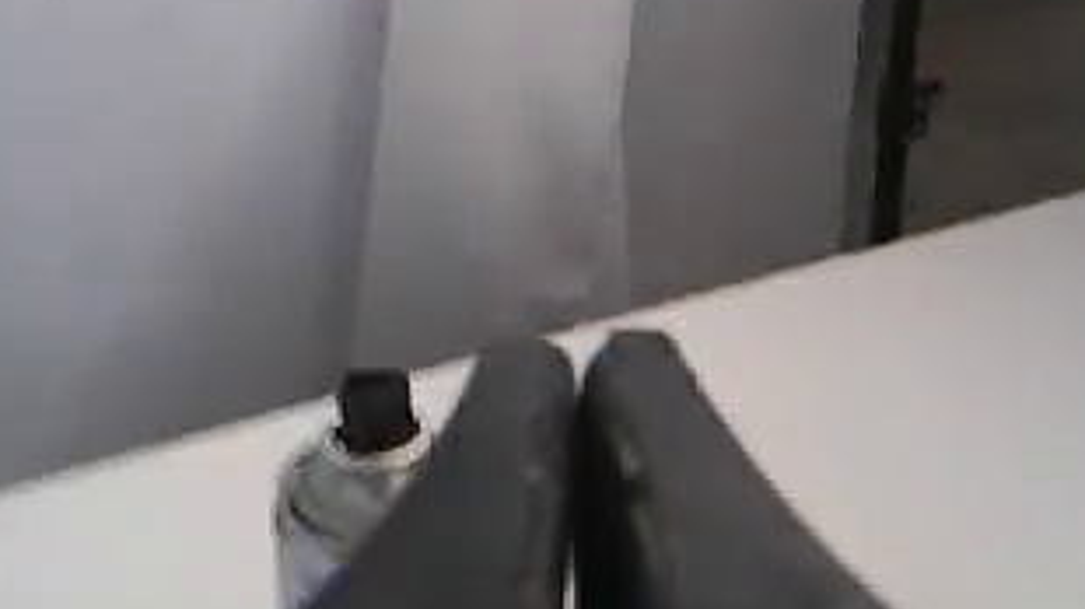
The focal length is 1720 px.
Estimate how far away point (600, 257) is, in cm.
103.9
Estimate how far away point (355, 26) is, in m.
0.946
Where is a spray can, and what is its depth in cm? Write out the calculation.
Position in the image: (348, 498)
Edge pixels: (278, 577), (409, 383)
Size in the image = √((409 - 278)² + (577 - 383)²) = 234 px
Real size ≈ 6.6 cm
Depth = focal length · real size / size in the image = 1720 · 6.6 / 234 = 48.5 cm
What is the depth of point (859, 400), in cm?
77.4
